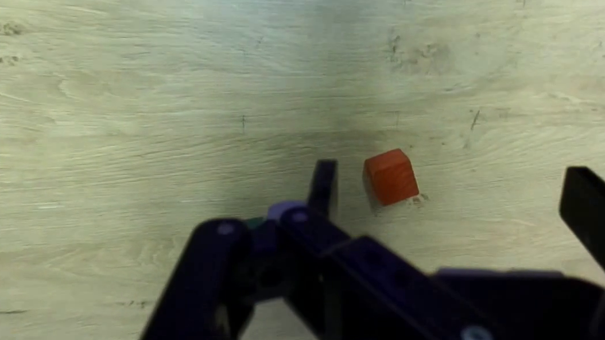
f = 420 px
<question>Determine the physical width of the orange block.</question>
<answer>Something like 1.8 inches.</answer>
